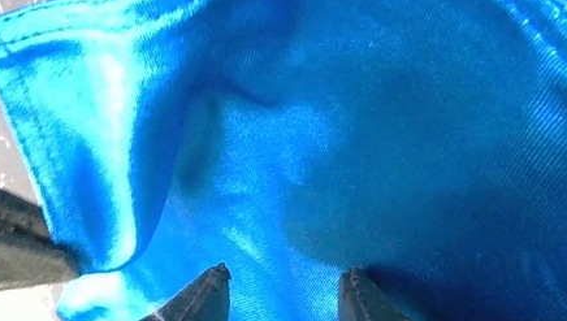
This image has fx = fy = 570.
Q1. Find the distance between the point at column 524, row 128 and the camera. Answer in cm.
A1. roughly 9.2 cm

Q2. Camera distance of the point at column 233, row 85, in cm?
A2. roughly 14.3 cm

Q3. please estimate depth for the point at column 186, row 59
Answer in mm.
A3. roughly 131 mm

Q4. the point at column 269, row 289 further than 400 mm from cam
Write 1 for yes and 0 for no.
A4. 0

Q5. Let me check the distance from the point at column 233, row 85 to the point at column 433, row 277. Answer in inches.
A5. roughly 2.6 in

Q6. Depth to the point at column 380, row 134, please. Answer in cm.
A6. roughly 11.8 cm

